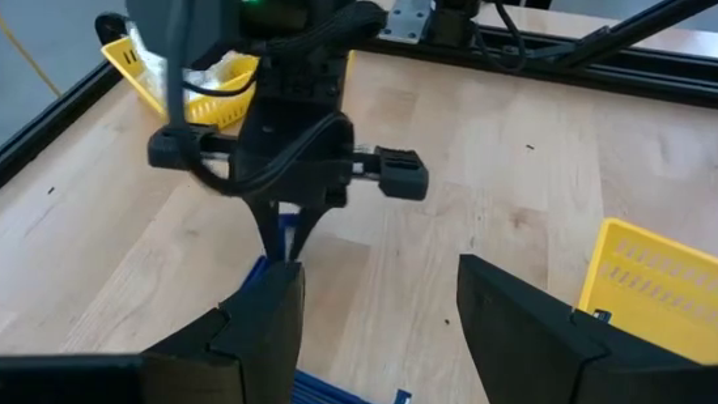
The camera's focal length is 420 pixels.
In this photo, of the point at x=493, y=357 and the point at x=152, y=58, the more distant one is the point at x=152, y=58.
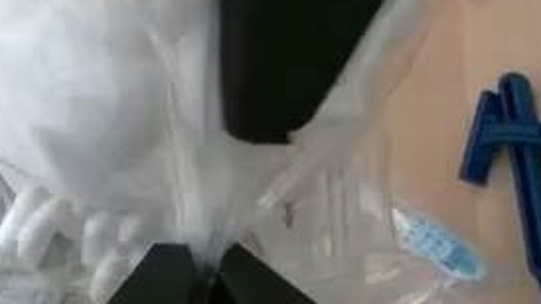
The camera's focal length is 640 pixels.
In this photo, of the point at x=40, y=168 and the point at x=502, y=52, the more distant one is the point at x=502, y=52.
